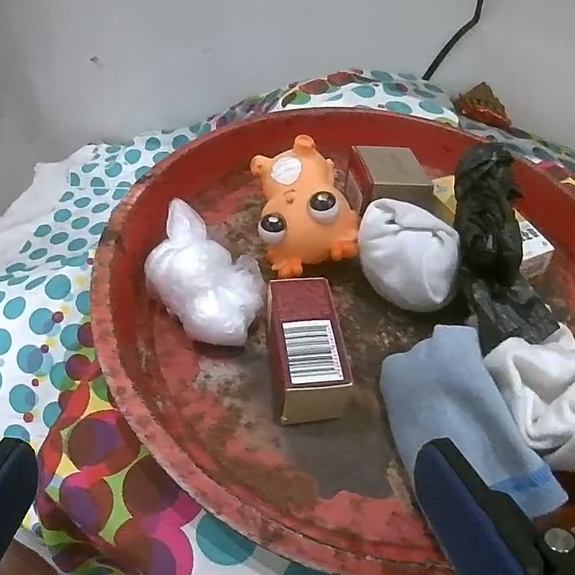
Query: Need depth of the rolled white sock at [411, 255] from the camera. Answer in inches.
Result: 8.3 in
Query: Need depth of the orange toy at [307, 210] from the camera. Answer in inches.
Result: 9.3 in
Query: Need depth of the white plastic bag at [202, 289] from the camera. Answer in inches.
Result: 8.5 in
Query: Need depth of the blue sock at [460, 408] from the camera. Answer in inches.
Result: 6.4 in
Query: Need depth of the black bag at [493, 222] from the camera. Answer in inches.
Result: 7.5 in
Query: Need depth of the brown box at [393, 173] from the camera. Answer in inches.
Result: 10.0 in
